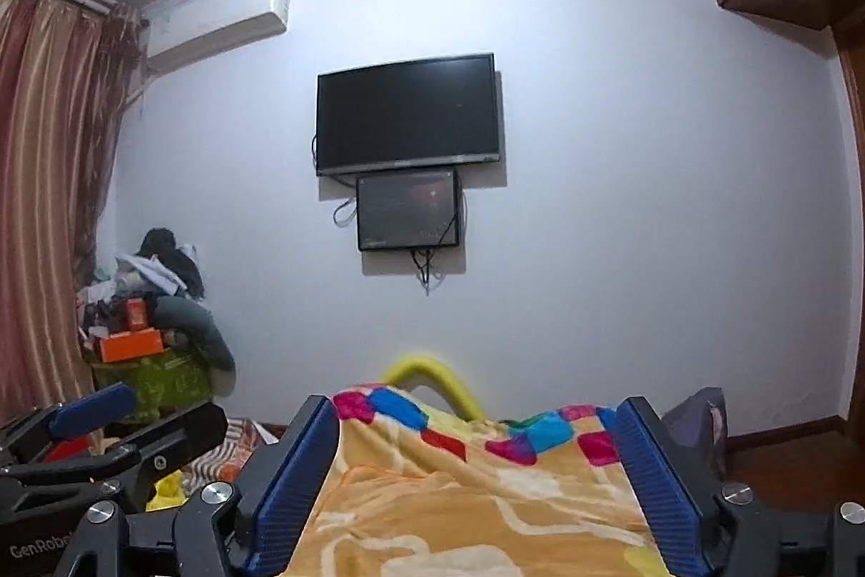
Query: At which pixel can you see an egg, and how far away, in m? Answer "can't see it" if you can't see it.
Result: can't see it
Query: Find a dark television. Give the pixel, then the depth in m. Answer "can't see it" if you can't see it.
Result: 407,112, 1.6 meters
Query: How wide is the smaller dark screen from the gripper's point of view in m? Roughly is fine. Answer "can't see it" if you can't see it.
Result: 0.4 meters
